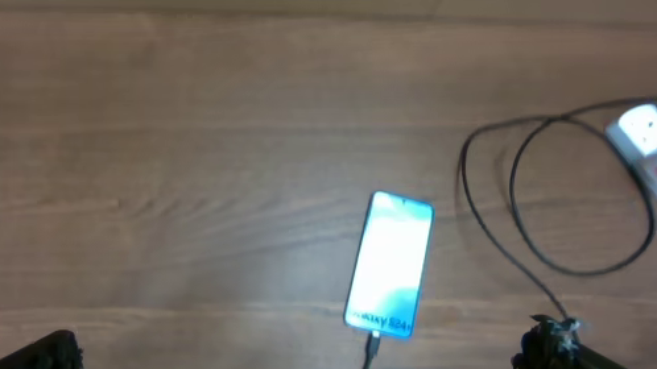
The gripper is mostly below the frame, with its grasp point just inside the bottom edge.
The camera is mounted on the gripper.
[request] Work out how far the gripper fingertips are from the phone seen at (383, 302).
a) 40 cm b) 27 cm c) 18 cm d) 12 cm
[reply] a) 40 cm
